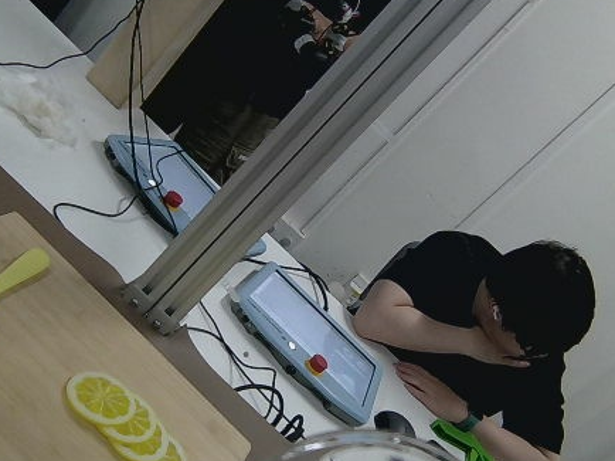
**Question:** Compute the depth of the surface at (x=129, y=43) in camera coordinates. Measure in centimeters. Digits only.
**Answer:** 125

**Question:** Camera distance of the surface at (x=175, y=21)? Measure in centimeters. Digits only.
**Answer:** 125

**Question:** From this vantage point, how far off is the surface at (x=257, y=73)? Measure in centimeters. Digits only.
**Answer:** 160

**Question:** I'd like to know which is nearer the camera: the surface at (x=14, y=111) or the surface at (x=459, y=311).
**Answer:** surface at (x=14, y=111)

